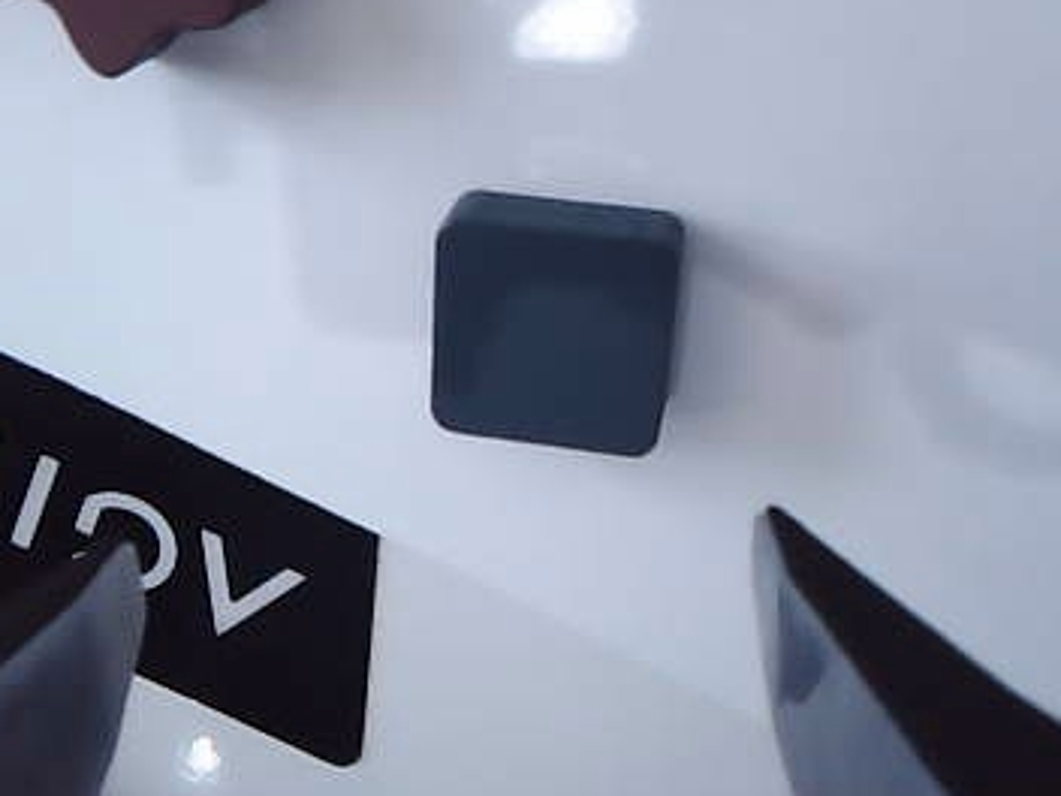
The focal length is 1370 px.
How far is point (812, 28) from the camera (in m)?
0.171
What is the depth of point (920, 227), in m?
0.182
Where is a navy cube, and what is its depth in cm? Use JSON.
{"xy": [556, 293], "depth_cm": 17.2}
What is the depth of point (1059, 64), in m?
0.173
